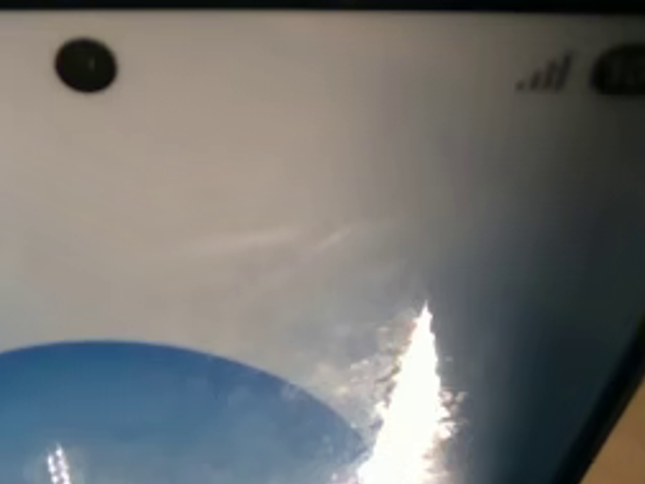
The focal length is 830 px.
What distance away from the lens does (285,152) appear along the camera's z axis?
0.053 meters

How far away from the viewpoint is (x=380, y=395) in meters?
0.067

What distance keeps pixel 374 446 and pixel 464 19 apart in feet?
0.120

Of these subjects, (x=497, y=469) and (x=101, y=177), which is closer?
(x=101, y=177)

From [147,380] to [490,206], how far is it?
0.092ft

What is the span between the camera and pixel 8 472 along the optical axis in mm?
69

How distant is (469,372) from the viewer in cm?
6.6

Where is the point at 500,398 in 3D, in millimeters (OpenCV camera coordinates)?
(13, 12, 69)

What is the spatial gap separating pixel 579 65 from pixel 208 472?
43 mm

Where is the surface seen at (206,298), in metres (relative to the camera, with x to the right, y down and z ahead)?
(-0.008, 0.004, 0.059)

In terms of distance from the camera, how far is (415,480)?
0.243 feet

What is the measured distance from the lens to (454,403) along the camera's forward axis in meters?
0.068

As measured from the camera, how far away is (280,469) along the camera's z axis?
72mm

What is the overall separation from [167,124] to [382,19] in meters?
0.014

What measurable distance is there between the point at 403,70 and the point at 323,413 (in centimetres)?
2.9

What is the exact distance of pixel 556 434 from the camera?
7.2 centimetres

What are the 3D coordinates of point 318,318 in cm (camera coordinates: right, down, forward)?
(0.0, 0.6, 6.2)

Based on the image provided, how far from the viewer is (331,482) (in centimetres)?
7.3

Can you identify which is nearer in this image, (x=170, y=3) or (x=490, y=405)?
(x=170, y=3)

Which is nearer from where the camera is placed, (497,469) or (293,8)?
(293,8)
